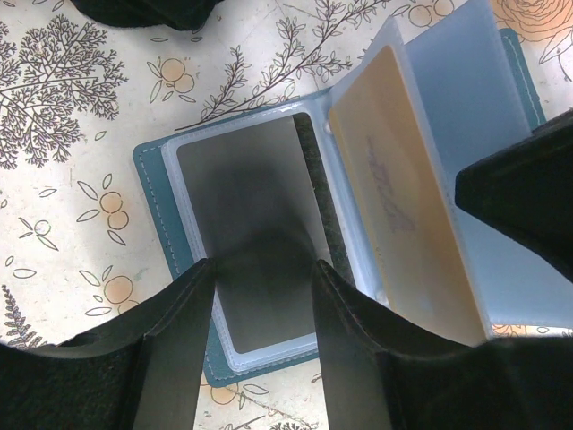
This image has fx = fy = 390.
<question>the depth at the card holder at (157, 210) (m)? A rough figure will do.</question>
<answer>It's roughly 0.16 m from the lens.</answer>
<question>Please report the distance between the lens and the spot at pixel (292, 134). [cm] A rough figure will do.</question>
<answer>15 cm, roughly.</answer>
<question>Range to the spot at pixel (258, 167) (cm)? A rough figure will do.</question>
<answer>About 15 cm.</answer>
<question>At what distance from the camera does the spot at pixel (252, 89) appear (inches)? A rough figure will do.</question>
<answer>6 in from the camera.</answer>
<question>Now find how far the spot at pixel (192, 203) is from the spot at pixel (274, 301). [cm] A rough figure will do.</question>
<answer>Roughly 5 cm.</answer>
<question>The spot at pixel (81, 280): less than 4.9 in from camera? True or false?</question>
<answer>False.</answer>
